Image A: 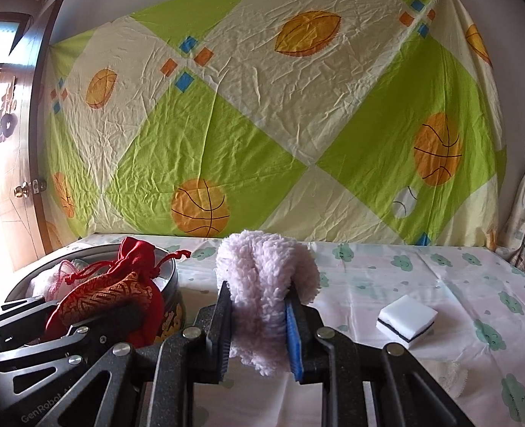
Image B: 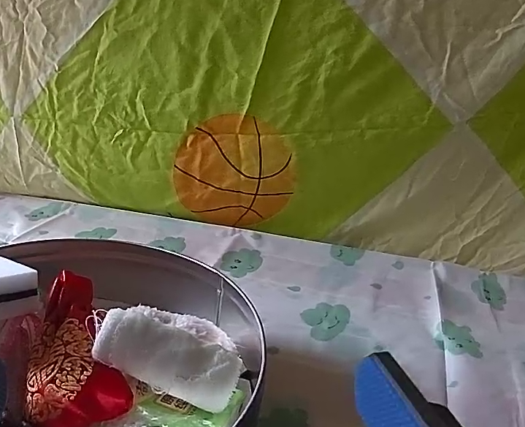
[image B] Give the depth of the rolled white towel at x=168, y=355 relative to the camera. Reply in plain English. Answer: Roughly 0.220 meters.
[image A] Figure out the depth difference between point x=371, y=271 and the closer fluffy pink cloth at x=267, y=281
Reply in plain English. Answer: Roughly 0.258 meters farther from the camera.
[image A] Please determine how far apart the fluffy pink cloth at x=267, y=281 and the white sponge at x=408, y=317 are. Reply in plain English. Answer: Approximately 0.199 meters.
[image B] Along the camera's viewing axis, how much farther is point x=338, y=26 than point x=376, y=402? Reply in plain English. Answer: Approximately 0.324 meters.
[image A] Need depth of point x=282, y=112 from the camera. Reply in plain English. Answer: Approximately 0.426 meters.
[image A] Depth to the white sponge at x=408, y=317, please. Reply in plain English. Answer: 0.199 meters.
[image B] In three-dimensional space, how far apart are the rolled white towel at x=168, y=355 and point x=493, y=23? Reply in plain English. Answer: They're about 0.435 meters apart.
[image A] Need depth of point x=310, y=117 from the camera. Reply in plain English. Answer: Maybe 0.421 meters.
